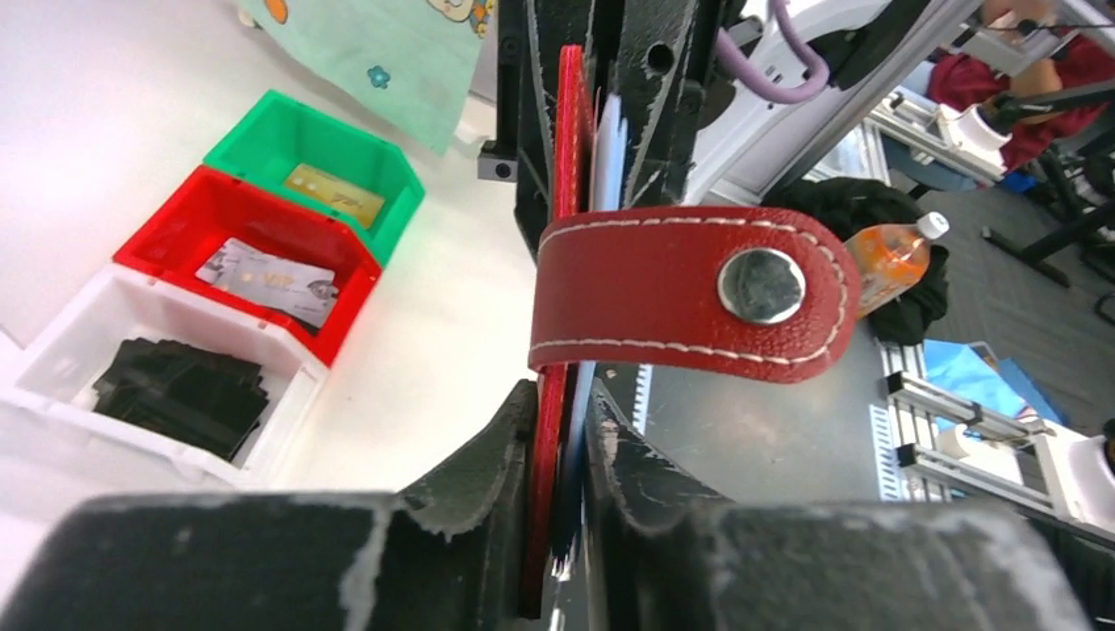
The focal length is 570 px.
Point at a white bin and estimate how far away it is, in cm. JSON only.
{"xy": [129, 305], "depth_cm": 46.8}
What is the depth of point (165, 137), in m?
0.597
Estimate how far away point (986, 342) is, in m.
2.604
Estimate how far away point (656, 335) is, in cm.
9.0
